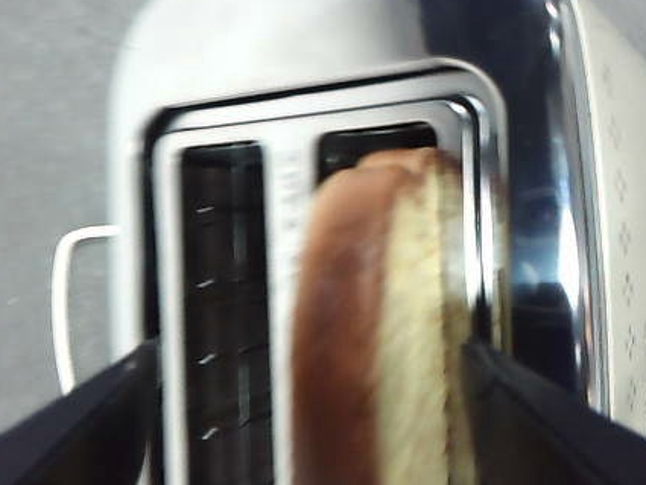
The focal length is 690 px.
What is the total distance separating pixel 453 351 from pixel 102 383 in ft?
0.280

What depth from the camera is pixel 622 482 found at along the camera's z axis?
0.082m

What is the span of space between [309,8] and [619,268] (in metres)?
0.103

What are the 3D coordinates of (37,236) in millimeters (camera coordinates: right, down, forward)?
(-226, -5, 545)

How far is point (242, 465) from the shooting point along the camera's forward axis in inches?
9.53

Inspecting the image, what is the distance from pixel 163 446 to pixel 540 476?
0.152m

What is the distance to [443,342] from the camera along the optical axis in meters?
0.164

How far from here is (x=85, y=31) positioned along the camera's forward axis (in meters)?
0.500

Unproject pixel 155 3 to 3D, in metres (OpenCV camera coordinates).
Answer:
(-0.053, -0.075, 0.215)

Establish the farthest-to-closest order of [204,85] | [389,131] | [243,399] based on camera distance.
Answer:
[243,399]
[204,85]
[389,131]

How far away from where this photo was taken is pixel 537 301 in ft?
0.506

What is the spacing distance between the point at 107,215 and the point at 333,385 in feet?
1.256

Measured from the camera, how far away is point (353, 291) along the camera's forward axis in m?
0.152

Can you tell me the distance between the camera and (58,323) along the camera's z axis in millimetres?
537

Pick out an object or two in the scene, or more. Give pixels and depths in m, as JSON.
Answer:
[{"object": "bread", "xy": [383, 373], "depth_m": 0.152}]

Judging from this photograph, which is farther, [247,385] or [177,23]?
[247,385]

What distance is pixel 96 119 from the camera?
0.499m

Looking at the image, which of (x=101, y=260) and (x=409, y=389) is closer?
(x=409, y=389)
